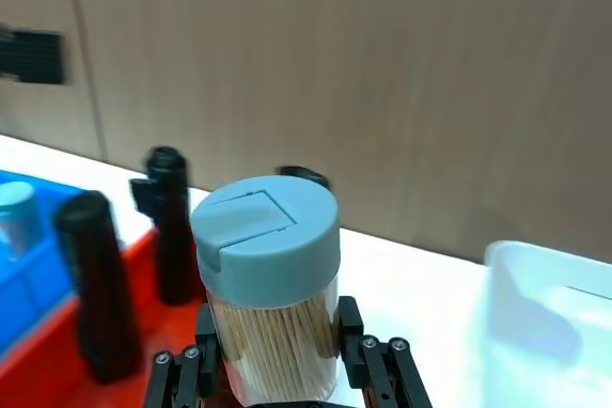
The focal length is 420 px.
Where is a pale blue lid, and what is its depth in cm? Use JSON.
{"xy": [266, 231], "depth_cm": 11.7}
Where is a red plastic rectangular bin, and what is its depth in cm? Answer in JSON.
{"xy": [38, 394], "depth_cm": 31.1}
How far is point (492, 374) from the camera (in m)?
0.370
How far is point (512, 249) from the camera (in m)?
0.346
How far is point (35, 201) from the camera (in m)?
0.448
